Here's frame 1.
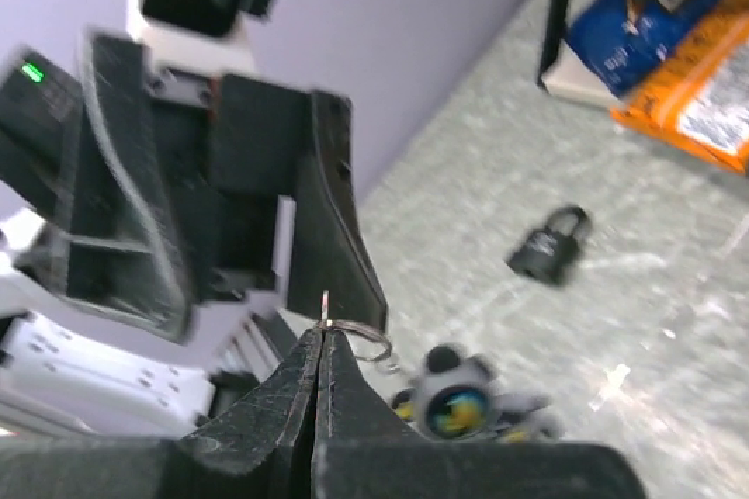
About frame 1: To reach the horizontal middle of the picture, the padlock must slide left.
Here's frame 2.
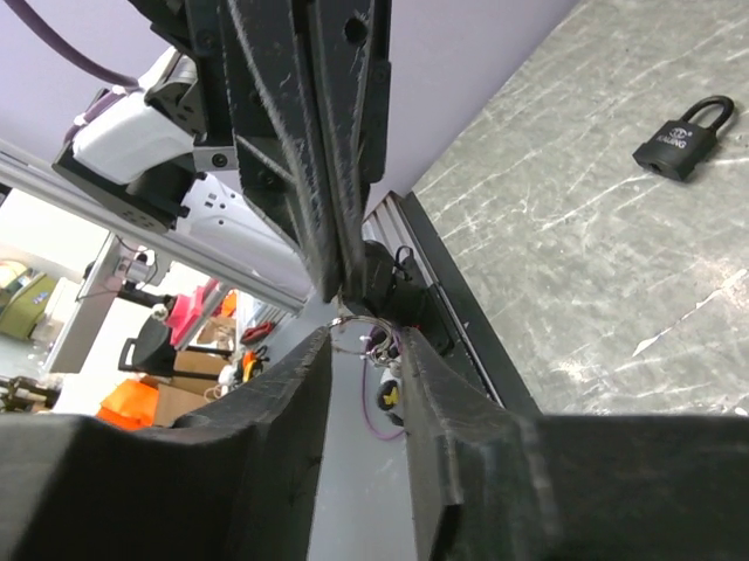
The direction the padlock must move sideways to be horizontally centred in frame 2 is left.
